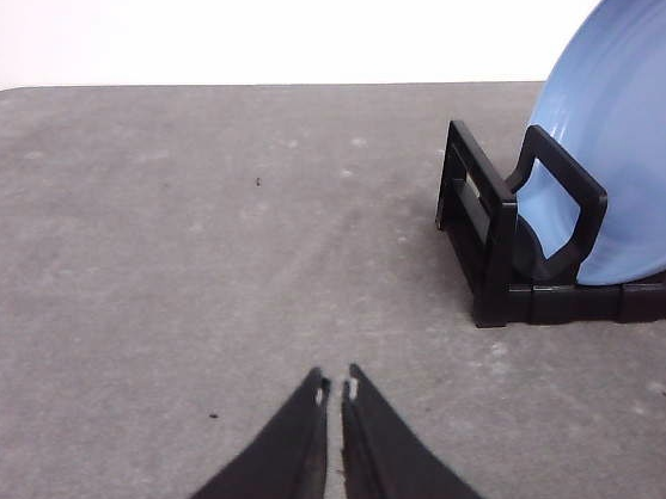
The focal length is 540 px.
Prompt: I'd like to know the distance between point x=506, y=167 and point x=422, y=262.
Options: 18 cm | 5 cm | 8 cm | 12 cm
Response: 18 cm

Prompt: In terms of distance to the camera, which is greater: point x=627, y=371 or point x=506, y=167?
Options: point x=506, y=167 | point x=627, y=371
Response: point x=506, y=167

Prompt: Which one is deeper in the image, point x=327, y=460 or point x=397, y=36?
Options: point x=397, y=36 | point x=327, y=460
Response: point x=397, y=36

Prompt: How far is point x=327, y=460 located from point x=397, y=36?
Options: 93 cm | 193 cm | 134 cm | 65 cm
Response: 65 cm

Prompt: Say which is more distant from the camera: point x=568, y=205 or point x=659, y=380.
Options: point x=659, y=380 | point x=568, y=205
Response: point x=568, y=205

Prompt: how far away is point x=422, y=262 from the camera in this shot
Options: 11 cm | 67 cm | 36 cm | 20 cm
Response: 36 cm

